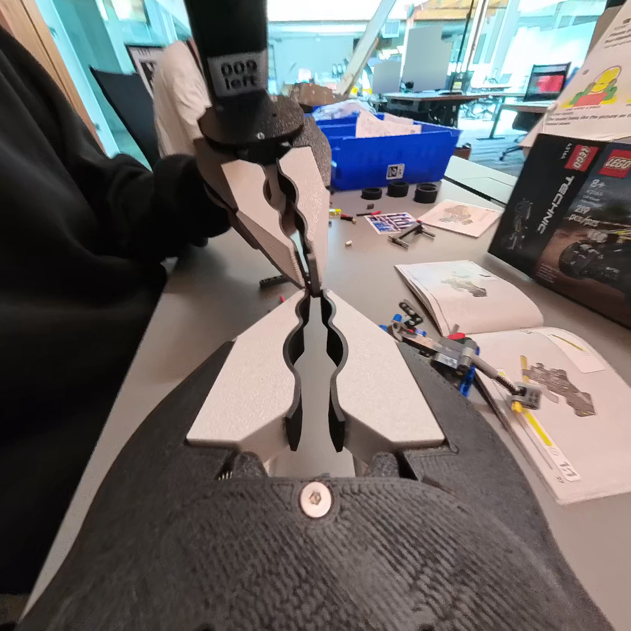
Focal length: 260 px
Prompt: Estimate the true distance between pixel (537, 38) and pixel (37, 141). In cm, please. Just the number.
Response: 657.3

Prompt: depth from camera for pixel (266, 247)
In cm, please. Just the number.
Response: 16.1

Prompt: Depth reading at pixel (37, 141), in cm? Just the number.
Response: 23.7

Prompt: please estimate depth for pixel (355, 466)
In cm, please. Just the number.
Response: 16.8

